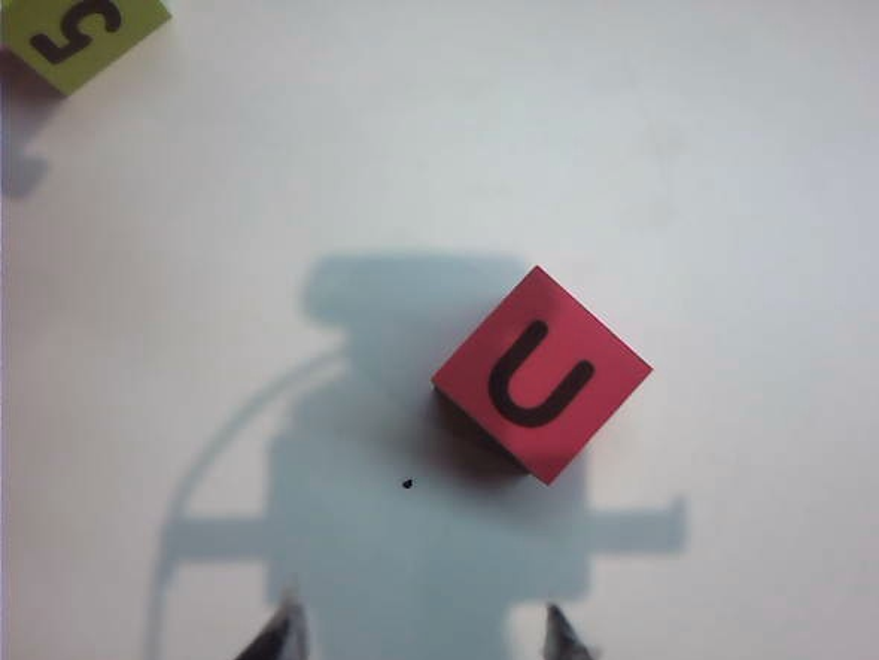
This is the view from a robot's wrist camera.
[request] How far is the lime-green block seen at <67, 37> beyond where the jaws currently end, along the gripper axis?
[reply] 7.8 inches
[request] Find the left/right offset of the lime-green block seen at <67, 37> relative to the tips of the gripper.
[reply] left 5.6 inches
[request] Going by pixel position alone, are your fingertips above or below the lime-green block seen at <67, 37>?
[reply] below
